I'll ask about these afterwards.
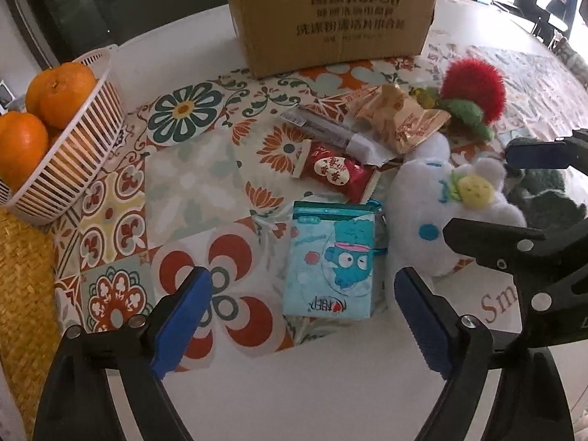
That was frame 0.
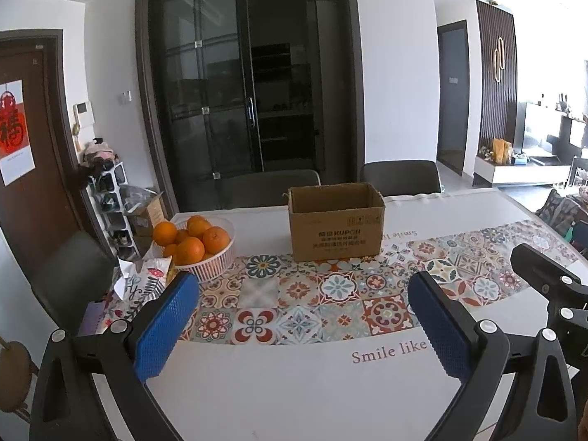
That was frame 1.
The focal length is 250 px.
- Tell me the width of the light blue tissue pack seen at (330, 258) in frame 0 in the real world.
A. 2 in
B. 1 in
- A
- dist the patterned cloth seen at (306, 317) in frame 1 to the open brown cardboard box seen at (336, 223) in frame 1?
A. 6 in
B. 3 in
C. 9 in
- C
